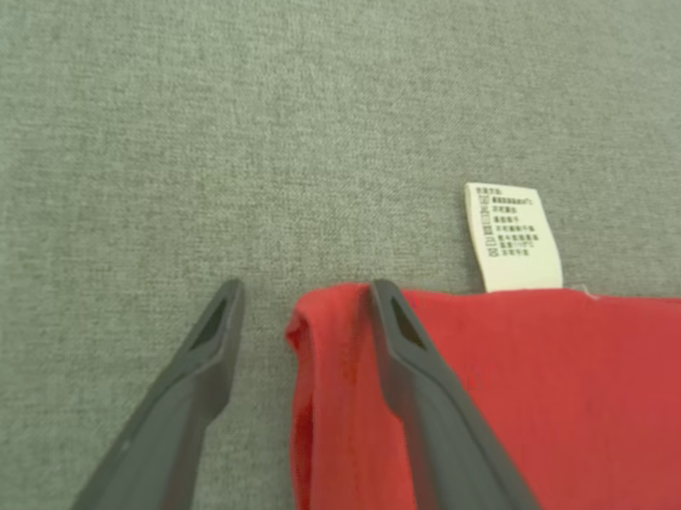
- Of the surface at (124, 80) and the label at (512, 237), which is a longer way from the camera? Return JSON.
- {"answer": "label at (512, 237)"}
